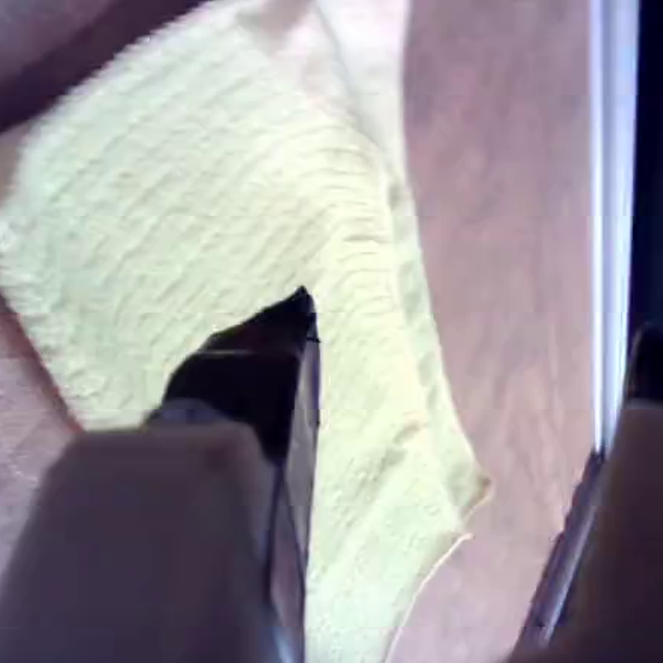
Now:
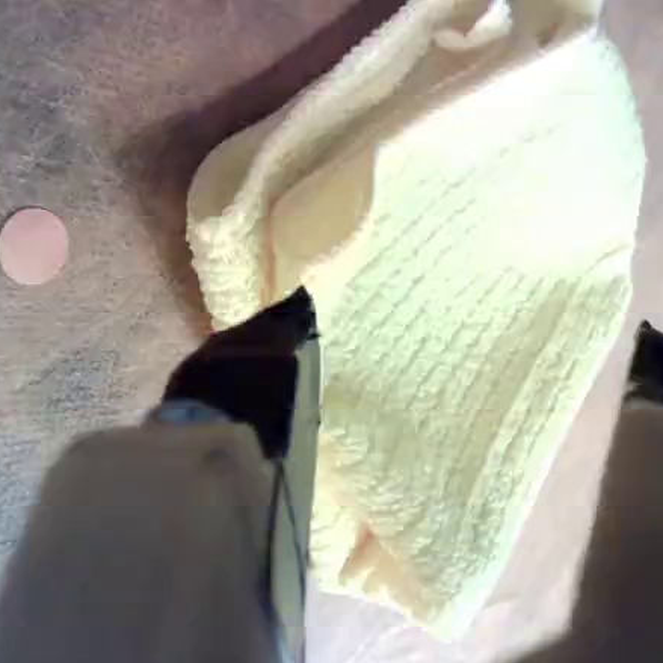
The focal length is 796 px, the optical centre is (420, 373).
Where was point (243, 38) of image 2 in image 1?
[2, 35]
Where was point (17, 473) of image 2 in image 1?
out of view
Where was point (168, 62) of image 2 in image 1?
out of view
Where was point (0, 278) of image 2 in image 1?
out of view
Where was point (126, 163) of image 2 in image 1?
out of view
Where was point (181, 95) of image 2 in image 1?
out of view
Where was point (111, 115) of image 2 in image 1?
out of view
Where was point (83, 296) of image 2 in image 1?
out of view
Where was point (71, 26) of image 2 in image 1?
out of view
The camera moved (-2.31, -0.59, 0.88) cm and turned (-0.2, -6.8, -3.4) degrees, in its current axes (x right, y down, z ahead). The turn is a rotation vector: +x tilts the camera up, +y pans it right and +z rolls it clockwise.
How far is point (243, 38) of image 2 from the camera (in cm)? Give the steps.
In image 1: (2, 35)
Lens distortion: small
Without the rotation = (2, 35) rotated by (0.2, 6.8, 3.4) degrees = (135, 29)
Disparity in x = 135 - 243 = -108 px
Pixels from centre = 135 - 420 = -285 px
Depth = (focal length * move right - pixels from centre * move ahead) / disparity = (796 * (-2.31) - (-285) * 0.88) / (-108) = (-1838.76 - (-250.8)) / (-108) = -1587.96 / (-108) = 14.7 cm
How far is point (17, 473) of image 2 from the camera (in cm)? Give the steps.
In image 1: out of view, so can't triangulate
Depth: about 12.9 cm
